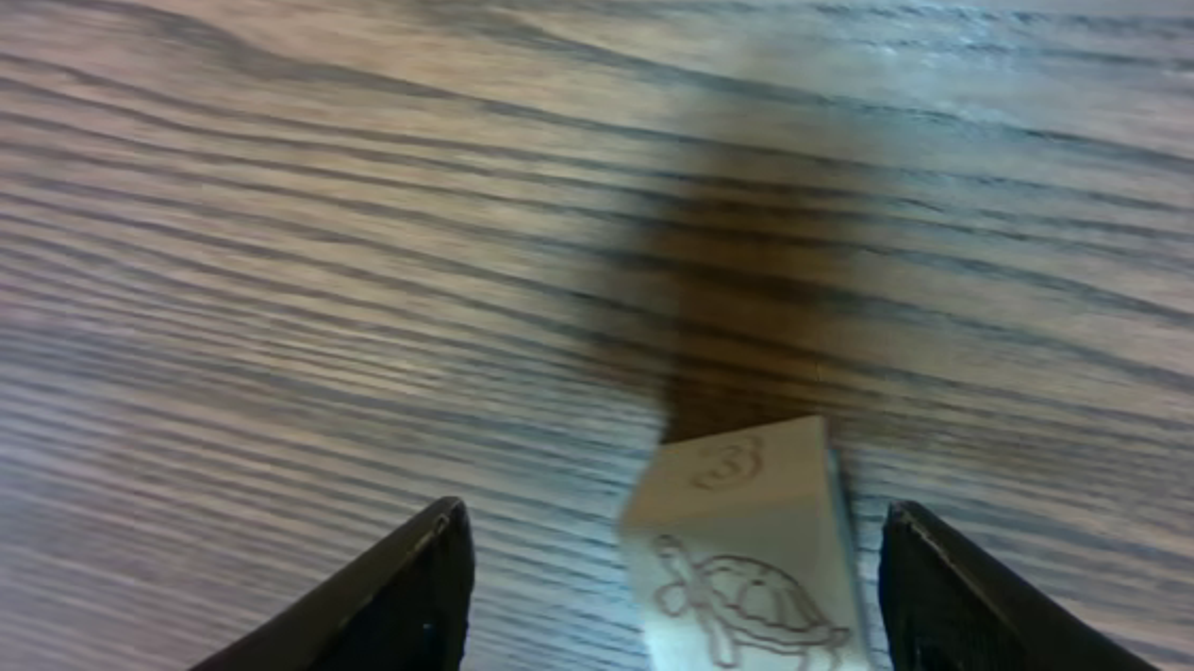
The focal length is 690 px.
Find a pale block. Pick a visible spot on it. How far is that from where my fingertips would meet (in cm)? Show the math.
Where the fingertips would meet: at (671, 538), depth ≈ 9.5 cm
Pale block: at (733, 531), depth ≈ 9.2 cm
Ahead = object depth − fingertip depth = 9.2 − 9.5 = -0.3 cm
Right of the fingertips ≈ 0.8 cm
Down from the fingertips ≈ -0.2 cm
Distance = √(ahead² + right² + down²) = √((-0.3)² + 0.8² + (-0.2)²) = 0.9 cm
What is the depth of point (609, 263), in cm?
12.1
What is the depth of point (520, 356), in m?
0.127
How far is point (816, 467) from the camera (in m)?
0.100
